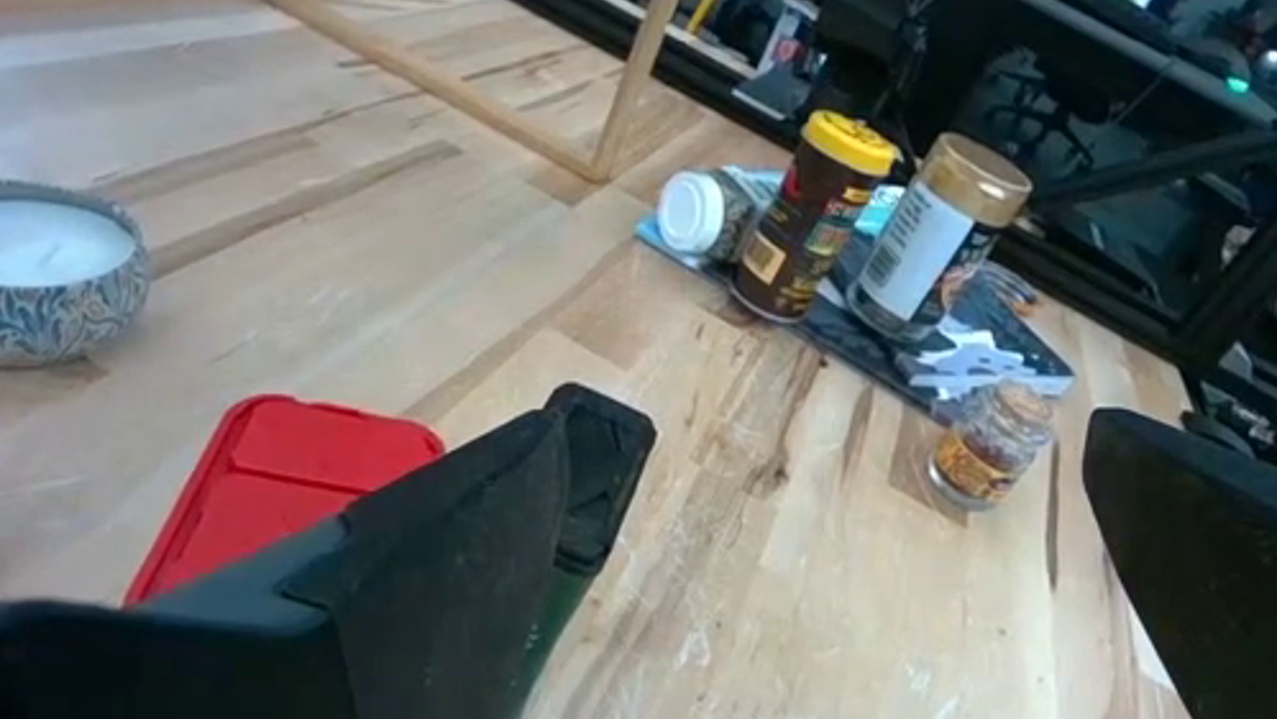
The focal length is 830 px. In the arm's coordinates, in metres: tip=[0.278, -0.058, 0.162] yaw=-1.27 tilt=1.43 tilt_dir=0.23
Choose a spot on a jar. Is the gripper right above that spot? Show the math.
Jar: at (843, 154)
Spot straight below the gripper: below the picture
Offset right in the picture ≈ 0.066 m
Offset up in the picture ≈ 0.311 m
Picture right, in the arm's axes = (cos(yaw), sin(yaw)) = (cos(-1.27), sin(-1.27)) = (0.296, -0.955)
Picture up, in the arm's axes = (-sin(yaw), cos(yaw)) = (0.955, 0.296)
Move = offset right × picture right + offset up × picture up = 0.066 × (0.296, -0.955) + 0.311 × (0.955, 0.296) = (0.317, 0.029) m
Goal = tip + move = (0.278, -0.058) + (0.317, 0.029) = (0.595, -0.029) m
Length of the move = √(0.317² + 0.029²) = 0.318 m
Lined up (within 0.02 m)? 0.318 ≥ 0.02, so no
